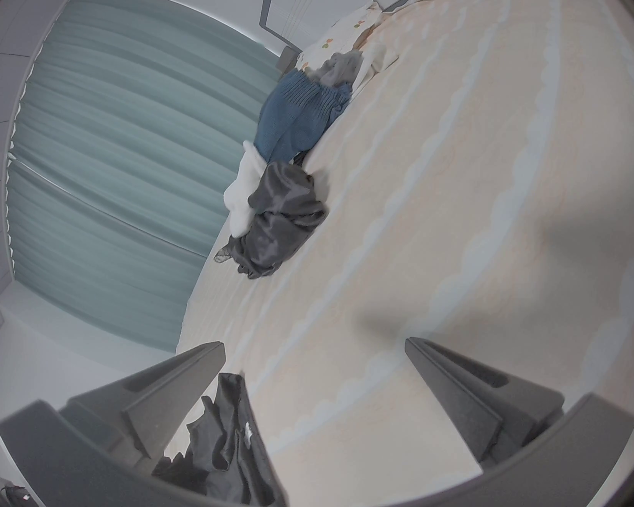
Q1. What distance separates pixel (268,245) from the camera?
a: 256 millimeters
b: 467 millimeters
A1. a

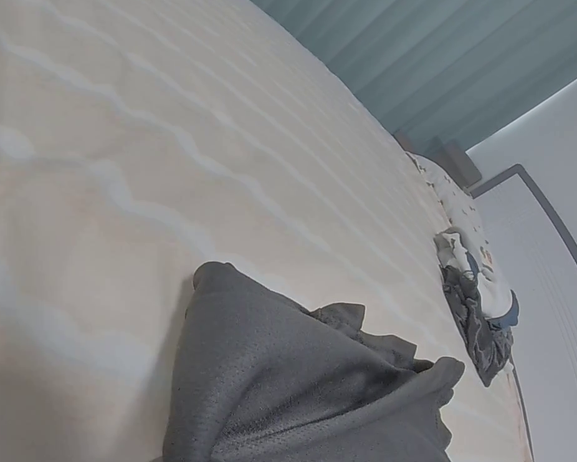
Q2. What distance separates pixel (145,317) from the camera?
a: 117 millimeters
b: 227 millimeters
c: 61 millimeters
A2. a

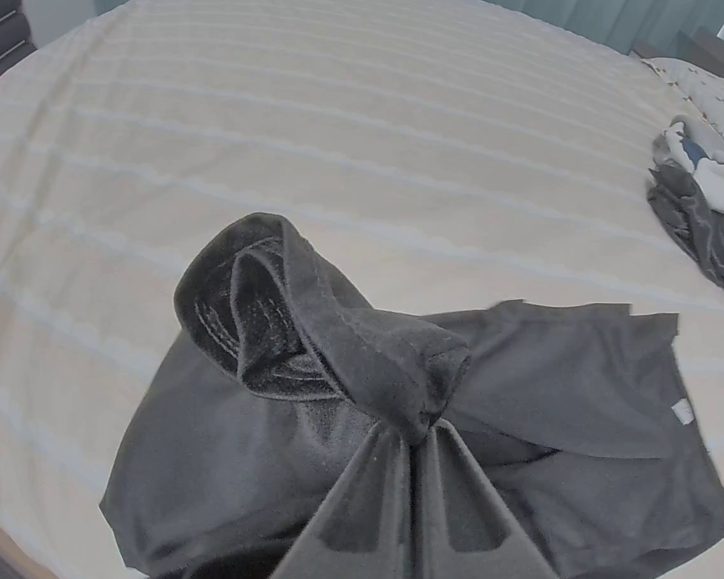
Q3. What distance separates pixel (485,311) from the camera?
a: 130 millimeters
b: 225 millimeters
c: 389 millimeters
A3. b

